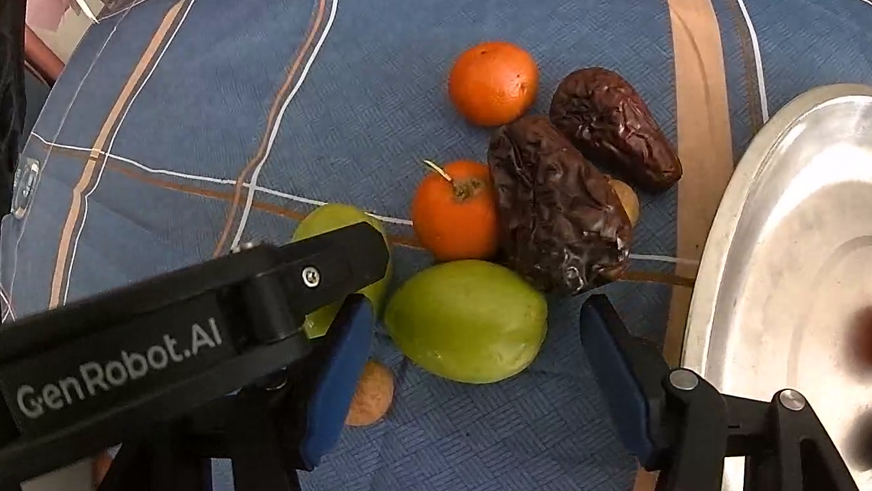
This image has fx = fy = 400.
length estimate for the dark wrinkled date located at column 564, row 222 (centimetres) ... 5
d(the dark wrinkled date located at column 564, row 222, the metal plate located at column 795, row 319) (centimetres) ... 11
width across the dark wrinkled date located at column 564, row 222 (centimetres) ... 3
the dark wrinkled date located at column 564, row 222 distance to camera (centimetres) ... 10
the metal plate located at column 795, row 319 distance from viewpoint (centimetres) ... 11
